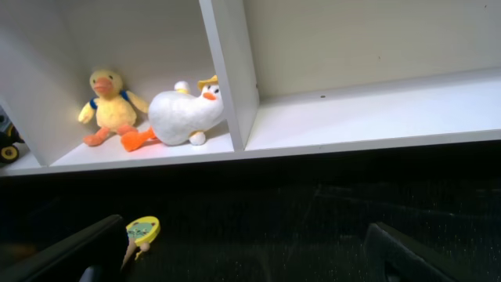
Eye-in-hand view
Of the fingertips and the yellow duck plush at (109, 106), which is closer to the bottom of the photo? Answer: The fingertips.
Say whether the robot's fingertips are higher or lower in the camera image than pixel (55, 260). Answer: Higher.
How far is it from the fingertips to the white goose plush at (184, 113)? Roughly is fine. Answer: Approximately 26 cm.
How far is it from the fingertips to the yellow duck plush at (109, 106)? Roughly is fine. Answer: Approximately 43 cm.
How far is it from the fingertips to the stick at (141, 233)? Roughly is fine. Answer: Approximately 29 cm.
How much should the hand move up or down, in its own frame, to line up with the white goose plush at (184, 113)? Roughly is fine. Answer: Down: 5 cm.
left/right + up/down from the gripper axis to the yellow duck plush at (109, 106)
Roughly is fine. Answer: Left: 25 cm; down: 8 cm.
